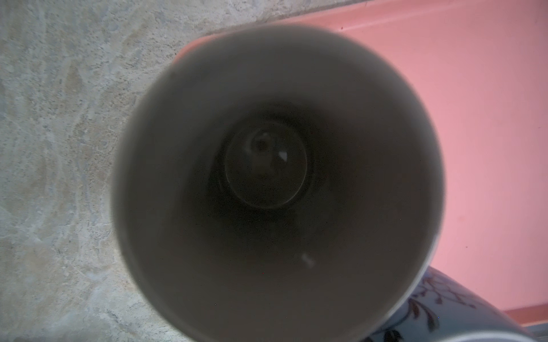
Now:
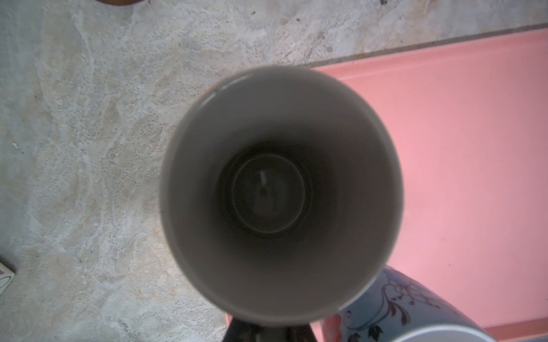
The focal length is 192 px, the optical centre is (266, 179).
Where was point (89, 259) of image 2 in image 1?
[68, 249]
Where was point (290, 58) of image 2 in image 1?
[287, 3]
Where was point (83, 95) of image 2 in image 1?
[37, 59]
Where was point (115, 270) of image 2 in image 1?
[98, 260]
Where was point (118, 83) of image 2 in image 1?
[77, 43]
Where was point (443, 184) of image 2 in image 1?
[466, 157]
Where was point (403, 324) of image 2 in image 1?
[430, 330]
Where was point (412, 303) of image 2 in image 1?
[439, 301]
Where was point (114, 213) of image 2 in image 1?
[90, 199]
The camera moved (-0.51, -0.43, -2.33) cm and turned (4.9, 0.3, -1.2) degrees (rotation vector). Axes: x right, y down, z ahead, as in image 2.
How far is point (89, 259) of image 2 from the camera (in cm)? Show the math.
Match in image 1: (68, 249)
Lens distortion: small
Corrected for the turn = (68, 249) rotated by (-4.9, -0.3, 1.2) degrees = (57, 264)
Parallax in x = 57 - 89 = -32 px
Pixels from centre = 57 - 266 = -209 px
Depth = (focal length * move right - pixels from centre * move ahead) / parallax = (192 * (-0.51) - (-209) * (-2.33)) / (-32) = (-97.92 - 486.97) / (-32) = -584.89 / (-32) = 18.3 cm
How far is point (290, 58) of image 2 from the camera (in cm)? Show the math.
Match in image 1: (287, 3)
Lens distortion: small, but non-square pixels can throw off triangulation
Estimated depth: about 17.2 cm
